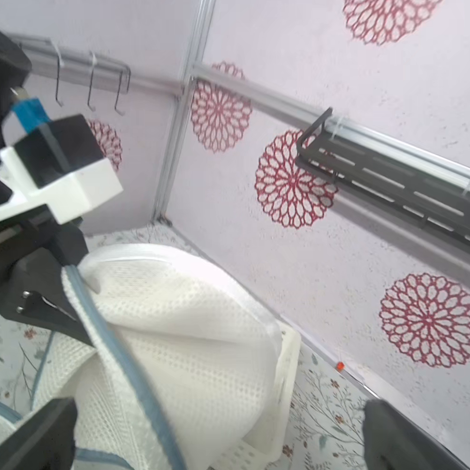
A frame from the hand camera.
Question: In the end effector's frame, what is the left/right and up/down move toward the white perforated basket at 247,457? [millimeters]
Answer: right by 36 mm, down by 316 mm

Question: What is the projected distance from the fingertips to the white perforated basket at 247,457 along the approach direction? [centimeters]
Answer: 17.7 cm

